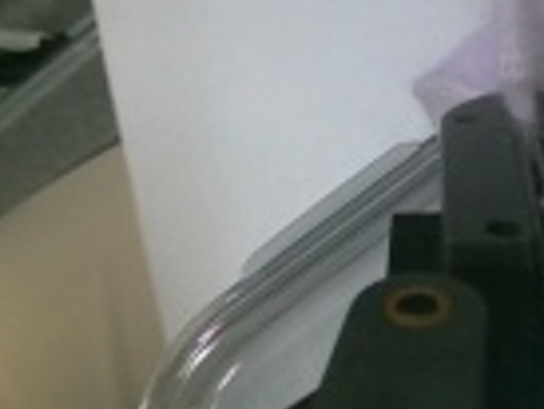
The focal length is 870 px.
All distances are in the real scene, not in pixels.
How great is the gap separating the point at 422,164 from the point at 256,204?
0.039 m

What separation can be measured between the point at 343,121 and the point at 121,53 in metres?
0.081

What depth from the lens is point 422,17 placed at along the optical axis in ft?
0.576

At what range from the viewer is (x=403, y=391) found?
2.36 inches

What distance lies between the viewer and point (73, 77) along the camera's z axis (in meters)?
1.447

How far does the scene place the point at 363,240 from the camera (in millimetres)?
157

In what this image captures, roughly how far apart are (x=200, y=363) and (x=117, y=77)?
0.093m

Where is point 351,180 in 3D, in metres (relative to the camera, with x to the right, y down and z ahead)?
(0.016, -0.005, 0.167)

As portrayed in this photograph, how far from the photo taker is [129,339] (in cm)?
32.8

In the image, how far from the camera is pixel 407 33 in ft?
0.579

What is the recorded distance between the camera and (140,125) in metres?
0.216

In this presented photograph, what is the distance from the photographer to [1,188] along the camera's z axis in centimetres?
144.0

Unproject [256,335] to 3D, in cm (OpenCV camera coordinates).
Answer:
(-0.2, 2.3, 16.3)

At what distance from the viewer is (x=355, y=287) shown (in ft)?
0.503

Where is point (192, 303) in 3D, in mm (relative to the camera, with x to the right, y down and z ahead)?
(-15, 19, 181)

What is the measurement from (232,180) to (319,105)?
0.025m

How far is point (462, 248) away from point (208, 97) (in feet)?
0.454

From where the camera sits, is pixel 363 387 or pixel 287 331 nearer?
pixel 363 387

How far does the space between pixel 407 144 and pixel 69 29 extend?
142.3 centimetres
